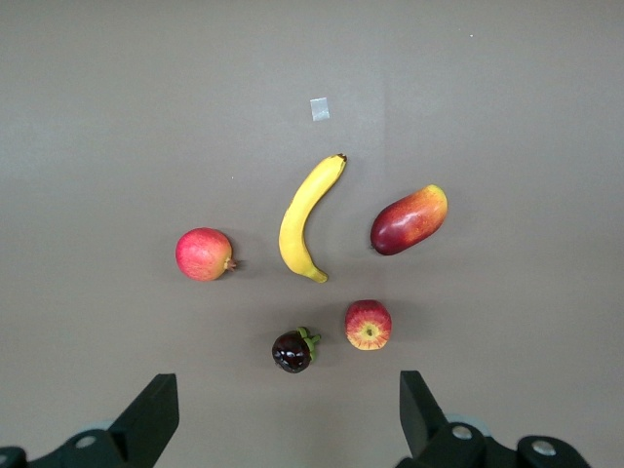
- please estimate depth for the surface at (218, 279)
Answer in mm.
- Somewhere near 592 mm.
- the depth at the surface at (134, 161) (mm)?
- Looks like 571 mm.
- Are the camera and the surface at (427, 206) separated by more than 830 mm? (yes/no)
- No
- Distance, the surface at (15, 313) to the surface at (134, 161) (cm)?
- Roughly 33.5 cm.
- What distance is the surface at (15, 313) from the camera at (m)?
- Roughly 0.625 m from the viewpoint.
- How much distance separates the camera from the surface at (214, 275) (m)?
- 0.536 m or so.
